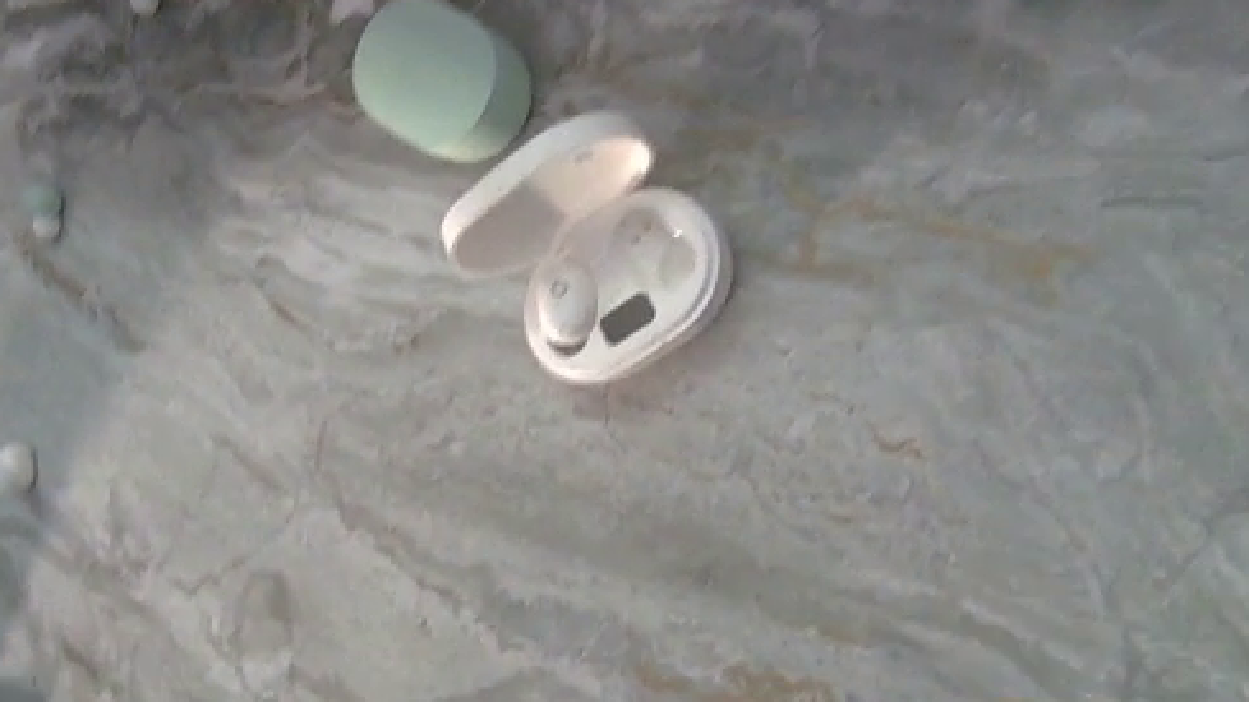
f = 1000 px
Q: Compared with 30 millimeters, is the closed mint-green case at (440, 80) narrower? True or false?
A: False
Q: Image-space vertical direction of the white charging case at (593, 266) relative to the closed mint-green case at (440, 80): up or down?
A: Down
